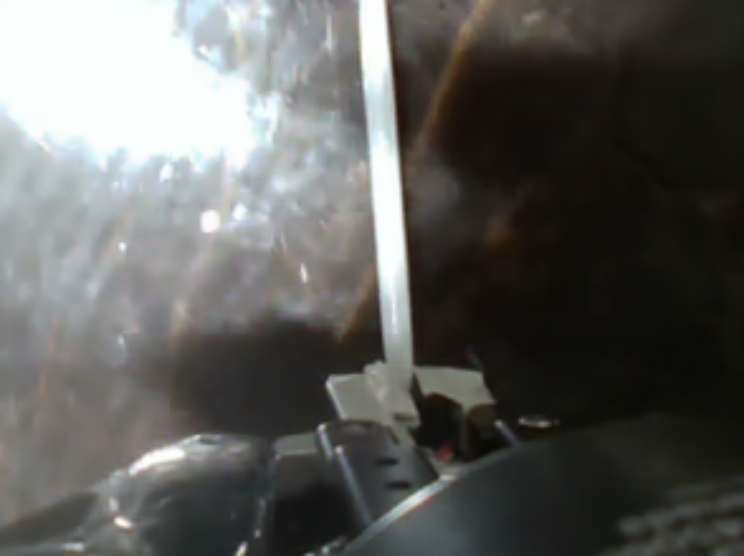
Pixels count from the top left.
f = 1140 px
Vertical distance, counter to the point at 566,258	0.00 metres.
